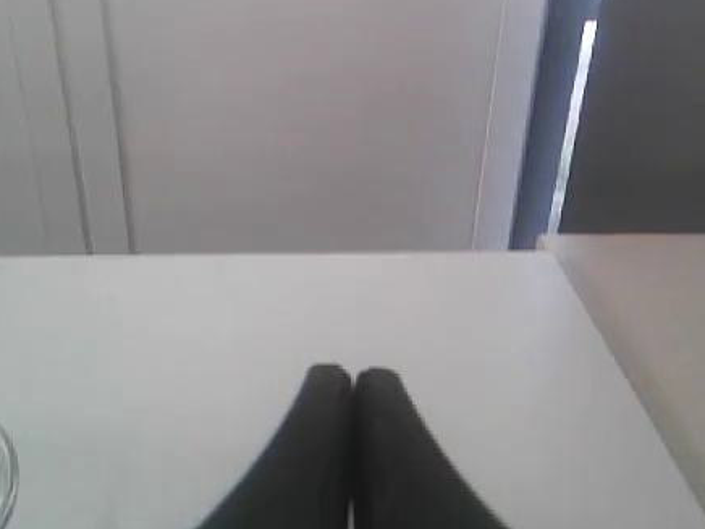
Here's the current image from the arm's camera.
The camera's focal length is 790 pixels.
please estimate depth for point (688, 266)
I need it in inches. 32.0 in
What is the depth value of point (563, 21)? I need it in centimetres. 99.5 cm
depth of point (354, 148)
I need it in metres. 1.074 m
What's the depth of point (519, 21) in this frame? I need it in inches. 39.3 in
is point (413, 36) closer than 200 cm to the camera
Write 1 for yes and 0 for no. 1
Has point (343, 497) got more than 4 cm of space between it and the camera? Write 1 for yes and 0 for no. 1
